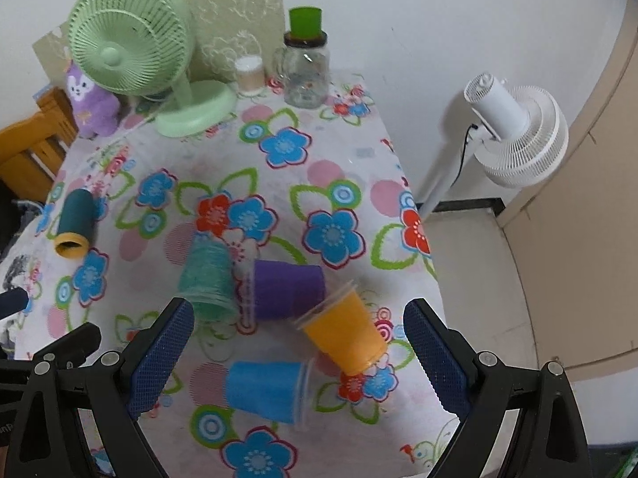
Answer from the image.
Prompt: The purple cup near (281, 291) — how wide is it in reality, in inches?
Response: I'd estimate 3.0 in.

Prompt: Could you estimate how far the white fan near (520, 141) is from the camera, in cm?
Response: 44.5 cm from the camera.

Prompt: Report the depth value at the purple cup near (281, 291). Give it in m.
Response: I'd estimate 0.256 m.

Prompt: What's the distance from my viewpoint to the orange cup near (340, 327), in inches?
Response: The depth is 9.4 in.

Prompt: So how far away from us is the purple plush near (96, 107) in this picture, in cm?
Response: The purple plush near (96, 107) sits about 42.5 cm away.

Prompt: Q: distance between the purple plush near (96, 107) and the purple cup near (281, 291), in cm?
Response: Estimated: 54.8 cm.

